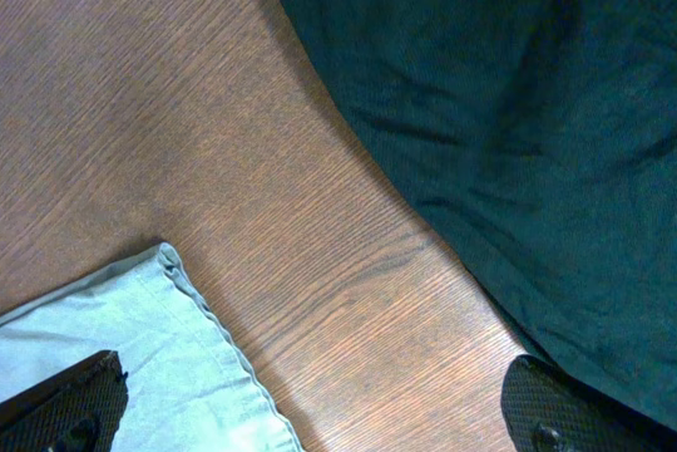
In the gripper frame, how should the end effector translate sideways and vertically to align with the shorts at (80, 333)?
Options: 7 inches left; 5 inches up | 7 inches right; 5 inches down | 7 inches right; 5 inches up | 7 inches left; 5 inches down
7 inches left; 5 inches down
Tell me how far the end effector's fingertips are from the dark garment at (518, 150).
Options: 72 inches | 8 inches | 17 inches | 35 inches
8 inches
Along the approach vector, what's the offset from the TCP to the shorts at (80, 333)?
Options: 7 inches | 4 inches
7 inches
